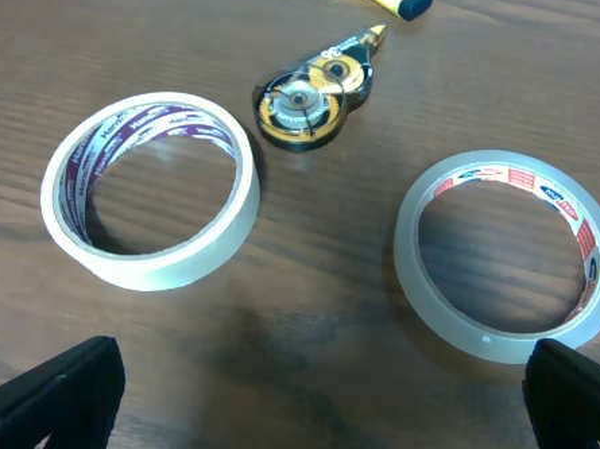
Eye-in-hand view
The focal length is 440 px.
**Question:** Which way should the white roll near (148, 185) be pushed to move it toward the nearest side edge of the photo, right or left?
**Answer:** Left

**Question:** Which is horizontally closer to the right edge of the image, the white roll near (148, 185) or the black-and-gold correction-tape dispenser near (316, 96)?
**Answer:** The black-and-gold correction-tape dispenser

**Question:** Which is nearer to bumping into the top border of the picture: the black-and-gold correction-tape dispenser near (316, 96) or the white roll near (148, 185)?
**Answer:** The black-and-gold correction-tape dispenser

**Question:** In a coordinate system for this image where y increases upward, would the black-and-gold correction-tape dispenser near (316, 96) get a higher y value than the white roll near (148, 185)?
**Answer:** Yes

